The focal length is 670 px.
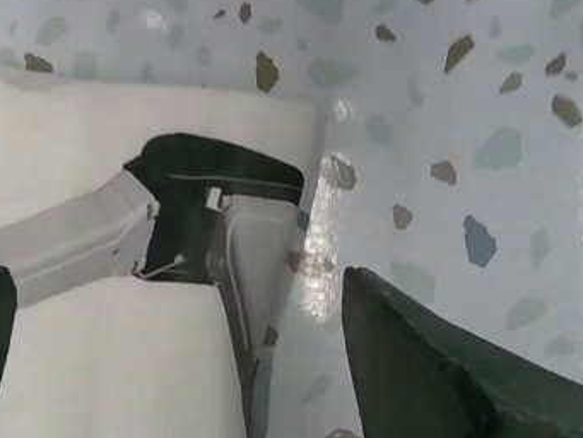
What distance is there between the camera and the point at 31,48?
0.32m

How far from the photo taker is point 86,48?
31.7 cm

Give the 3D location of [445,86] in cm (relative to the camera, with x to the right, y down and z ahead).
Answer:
(6.2, -5.5, 27.9)

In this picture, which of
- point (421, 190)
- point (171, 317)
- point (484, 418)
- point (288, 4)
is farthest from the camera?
point (288, 4)

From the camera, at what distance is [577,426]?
7.0cm

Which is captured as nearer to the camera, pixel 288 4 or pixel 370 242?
pixel 370 242

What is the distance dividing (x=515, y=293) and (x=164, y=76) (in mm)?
176

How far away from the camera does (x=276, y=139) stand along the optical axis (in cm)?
26.9

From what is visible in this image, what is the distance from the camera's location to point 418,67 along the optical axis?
11.10 inches

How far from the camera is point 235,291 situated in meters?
0.25

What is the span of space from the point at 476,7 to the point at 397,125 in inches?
2.32

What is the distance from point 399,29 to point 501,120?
5.7cm

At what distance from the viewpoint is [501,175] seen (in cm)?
27.0

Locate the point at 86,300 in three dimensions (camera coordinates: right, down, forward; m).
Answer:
(-0.083, 0.033, 0.266)

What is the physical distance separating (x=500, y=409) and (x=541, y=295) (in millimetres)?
195

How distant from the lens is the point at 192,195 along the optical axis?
0.855 feet

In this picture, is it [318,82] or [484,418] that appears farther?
[318,82]

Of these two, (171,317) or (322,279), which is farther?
(322,279)

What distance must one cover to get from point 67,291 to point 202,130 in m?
0.09

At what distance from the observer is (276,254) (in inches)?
10.43

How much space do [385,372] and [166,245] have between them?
6.07 inches

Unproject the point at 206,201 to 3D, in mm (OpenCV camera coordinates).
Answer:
(-34, -7, 259)

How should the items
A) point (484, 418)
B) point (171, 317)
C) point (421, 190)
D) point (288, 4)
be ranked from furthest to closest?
point (288, 4) > point (421, 190) > point (171, 317) > point (484, 418)
